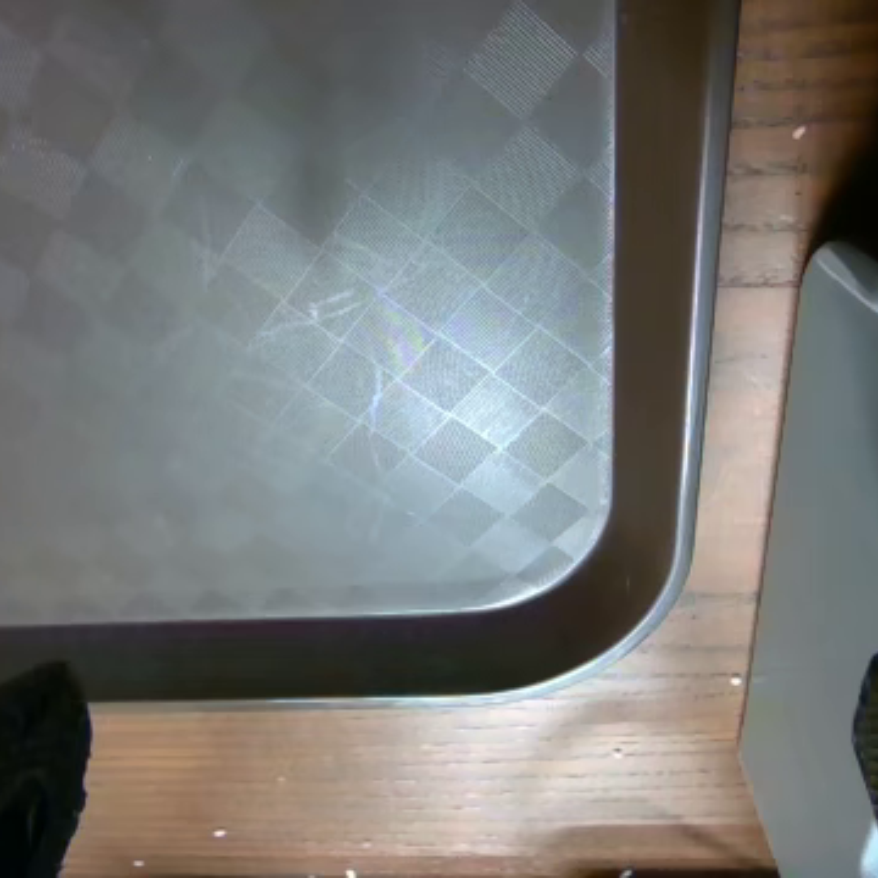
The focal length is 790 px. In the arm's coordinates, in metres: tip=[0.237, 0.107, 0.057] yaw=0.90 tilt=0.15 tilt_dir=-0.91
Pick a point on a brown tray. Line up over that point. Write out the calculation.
Brown tray: pixel (164, 398)
Spot straight below the gripper: (468, 427)
Gap right in the picture ≈ -0.058 m
Gap up in the picture ≈ 0.004 m
Picture right, in the arm's axes = (cos(yaw), sin(yaw)) = (cos(0.90), sin(0.90)) = (0.622, 0.783)
Picture up, in the arm's axes = (-sin(yaw), cos(yaw)) = (-0.783, 0.622)
Move = gap right × picture right + gap up × picture up = -0.058 × (0.622, 0.783) + 0.004 × (-0.783, 0.622) = (-0.039, -0.043) m
Goal = tip + move = (0.237, 0.107) + (-0.039, -0.043) = (0.198, 0.064) m
Length of the move = √((-0.039)² + (-0.043)²) = 0.058 m
Lined up before moving (within 0.02 m)? 0.058 ≥ 0.02, so no
